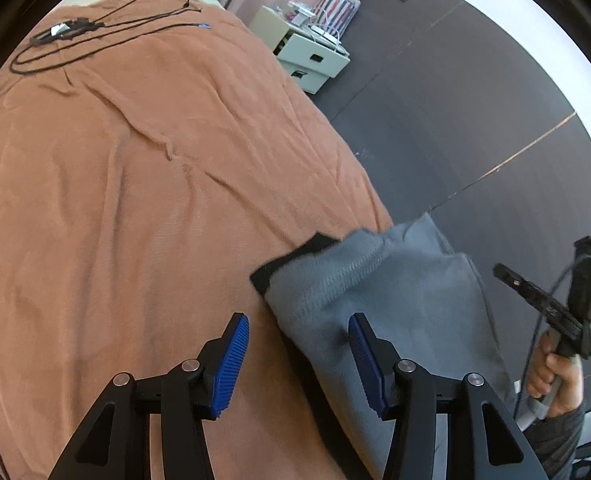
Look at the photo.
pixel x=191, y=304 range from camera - 14.5 centimeters
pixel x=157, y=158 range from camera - 17.7 centimeters
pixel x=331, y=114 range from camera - 121.8 centimeters
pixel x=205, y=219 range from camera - 17.8 centimeters
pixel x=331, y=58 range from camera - 96.0 centimeters
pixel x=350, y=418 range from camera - 10.2 centimeters
